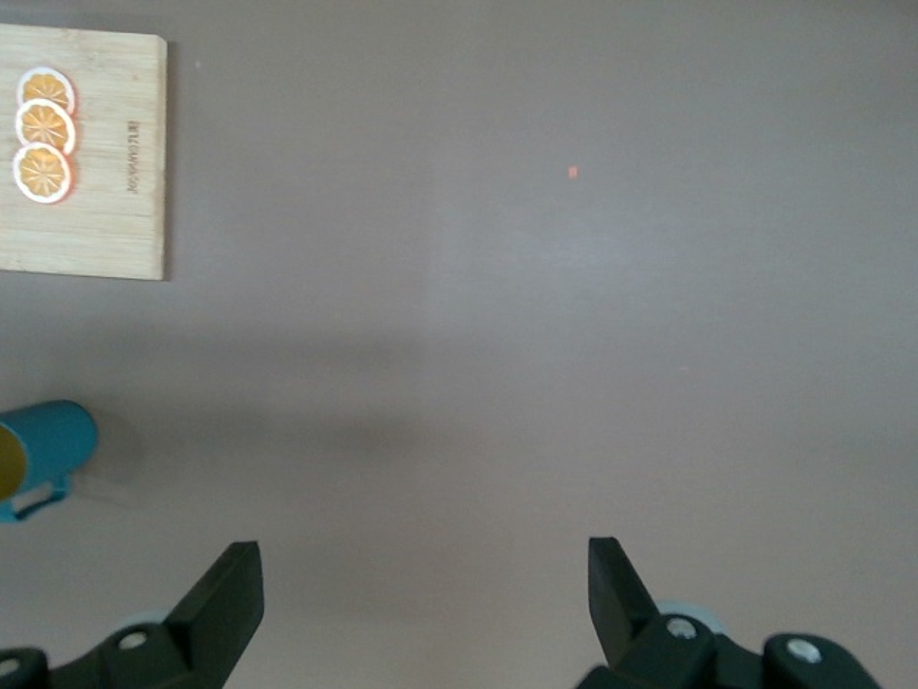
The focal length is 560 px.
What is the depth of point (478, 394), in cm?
57.6
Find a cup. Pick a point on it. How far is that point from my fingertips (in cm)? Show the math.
Where the fingertips would meet: at (426, 549), depth ~ 16.4 cm
Cup: at (49, 438), depth ~ 52.2 cm
Forward = object depth - fingertip depth = 52.2 - 16.4 = 35.8 cm
Right of the fingertips ~ -38.1 cm
Down from the fingertips ~ 2.7 cm
Straight-line distance = sqrt(forward**2 + right**2 + down**2) = sqrt(35.8**2 + (-38.1)**2 + 2.7**2) = 52.4 cm
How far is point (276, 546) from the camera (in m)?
0.60
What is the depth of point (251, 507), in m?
0.59
